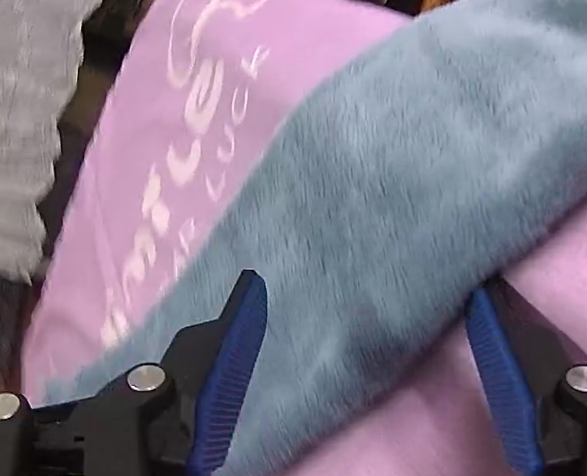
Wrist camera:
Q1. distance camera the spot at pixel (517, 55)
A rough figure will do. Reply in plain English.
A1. Roughly 11 cm from the viewpoint.

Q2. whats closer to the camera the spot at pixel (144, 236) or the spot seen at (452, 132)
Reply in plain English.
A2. That's the spot seen at (452, 132).

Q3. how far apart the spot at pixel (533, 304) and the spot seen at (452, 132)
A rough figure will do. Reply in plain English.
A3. Best guess: 5 cm.

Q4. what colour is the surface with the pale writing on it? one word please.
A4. pink

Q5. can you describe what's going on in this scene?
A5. a strip of fuzzy blue-grey fabric runs diagonally across a pink surface with pale lettering on it. two black gripper fingers with blue pads reach in from the bottom, one on each side of the lower part of the fabric. there's some whitish textured material in the top left corner.

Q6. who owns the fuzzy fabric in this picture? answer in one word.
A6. unknown

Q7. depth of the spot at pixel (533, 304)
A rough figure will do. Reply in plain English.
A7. The spot at pixel (533, 304) sits about 11 cm away.

